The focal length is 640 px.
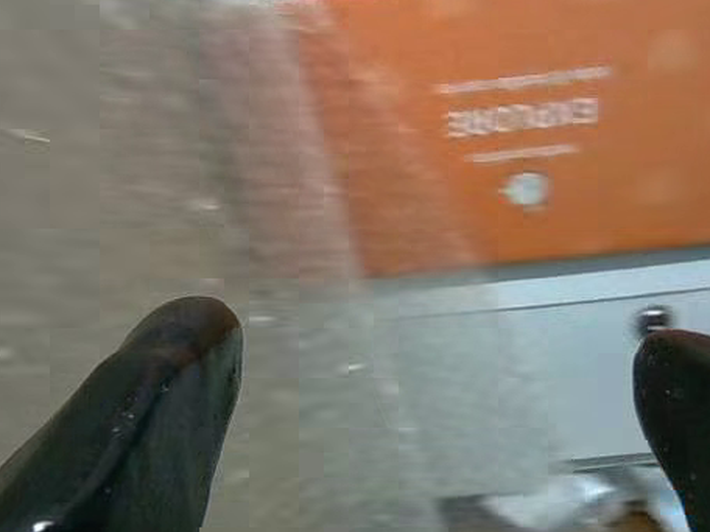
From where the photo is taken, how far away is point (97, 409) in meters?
0.066

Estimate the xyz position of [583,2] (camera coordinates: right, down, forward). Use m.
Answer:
(0.099, -0.114, 0.274)

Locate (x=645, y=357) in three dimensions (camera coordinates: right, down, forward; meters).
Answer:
(0.045, 0.014, 0.095)

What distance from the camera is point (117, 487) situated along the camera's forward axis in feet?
0.200

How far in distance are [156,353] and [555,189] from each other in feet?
0.890

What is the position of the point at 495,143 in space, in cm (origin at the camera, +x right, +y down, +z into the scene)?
(6.7, -5.8, 30.2)

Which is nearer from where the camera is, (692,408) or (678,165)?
(692,408)

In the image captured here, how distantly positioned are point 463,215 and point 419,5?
3.90 inches

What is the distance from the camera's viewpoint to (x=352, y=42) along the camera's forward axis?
0.282 meters

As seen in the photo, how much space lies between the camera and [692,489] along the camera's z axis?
3.17 inches

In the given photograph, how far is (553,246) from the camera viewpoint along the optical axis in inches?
12.91

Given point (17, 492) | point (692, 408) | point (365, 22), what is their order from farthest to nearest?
point (365, 22), point (692, 408), point (17, 492)

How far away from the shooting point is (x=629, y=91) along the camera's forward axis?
289 millimetres

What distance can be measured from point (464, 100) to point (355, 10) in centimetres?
6.2

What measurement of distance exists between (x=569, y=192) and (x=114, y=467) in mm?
289

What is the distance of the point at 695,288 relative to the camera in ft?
1.128

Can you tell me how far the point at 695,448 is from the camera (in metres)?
0.080

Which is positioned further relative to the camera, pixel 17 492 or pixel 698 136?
pixel 698 136

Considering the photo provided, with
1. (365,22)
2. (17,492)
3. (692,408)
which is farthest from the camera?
(365,22)

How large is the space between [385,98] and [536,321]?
15.1cm

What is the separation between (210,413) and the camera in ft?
0.286

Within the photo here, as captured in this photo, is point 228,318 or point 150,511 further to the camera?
point 228,318
